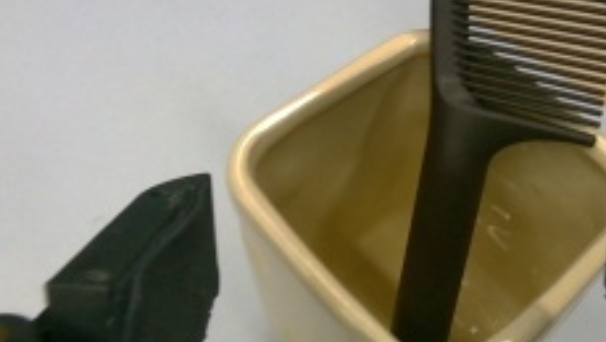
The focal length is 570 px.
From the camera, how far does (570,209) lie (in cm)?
15.3

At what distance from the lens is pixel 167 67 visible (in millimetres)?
316

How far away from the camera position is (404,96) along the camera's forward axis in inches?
6.85

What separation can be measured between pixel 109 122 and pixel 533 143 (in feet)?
0.70

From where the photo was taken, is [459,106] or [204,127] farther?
[204,127]

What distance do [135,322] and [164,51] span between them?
270mm

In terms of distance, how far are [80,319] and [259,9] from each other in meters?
0.29

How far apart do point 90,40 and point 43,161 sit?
0.271 ft

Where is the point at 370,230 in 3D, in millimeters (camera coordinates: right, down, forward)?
(27, 24, 226)

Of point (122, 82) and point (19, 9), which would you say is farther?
point (19, 9)

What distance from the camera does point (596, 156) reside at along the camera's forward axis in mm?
136

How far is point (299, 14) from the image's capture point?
33.6 centimetres

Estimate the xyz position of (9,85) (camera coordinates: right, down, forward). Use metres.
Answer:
(-0.151, -0.044, 0.314)

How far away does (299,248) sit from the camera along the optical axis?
123 mm

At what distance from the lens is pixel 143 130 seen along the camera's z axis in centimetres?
29.1

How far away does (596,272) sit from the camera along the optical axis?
11.6cm

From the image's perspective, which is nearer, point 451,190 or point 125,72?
point 451,190

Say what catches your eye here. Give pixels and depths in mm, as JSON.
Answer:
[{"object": "dark brown plastic comb", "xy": [491, 85], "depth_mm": 139}]
